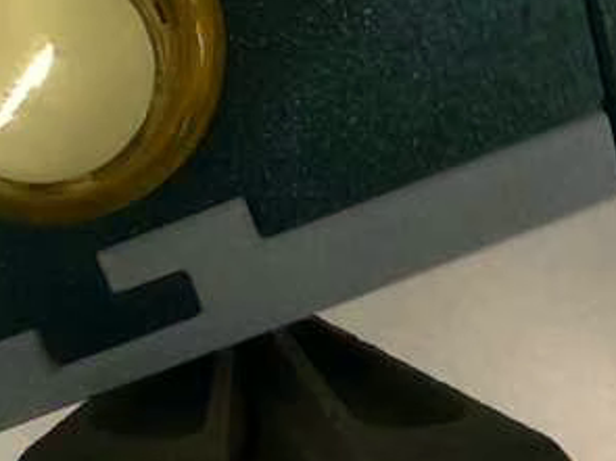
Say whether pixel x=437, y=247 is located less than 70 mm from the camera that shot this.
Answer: No.
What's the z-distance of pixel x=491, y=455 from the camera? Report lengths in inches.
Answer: Roughly 3.4 in.
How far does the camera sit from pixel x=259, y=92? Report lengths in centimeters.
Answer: Roughly 8.5 cm.
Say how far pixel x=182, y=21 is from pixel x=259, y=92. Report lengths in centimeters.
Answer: Roughly 1.2 cm.
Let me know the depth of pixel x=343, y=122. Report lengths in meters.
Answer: Roughly 0.088 m.
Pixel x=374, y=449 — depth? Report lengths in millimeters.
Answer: Roughly 87 mm.
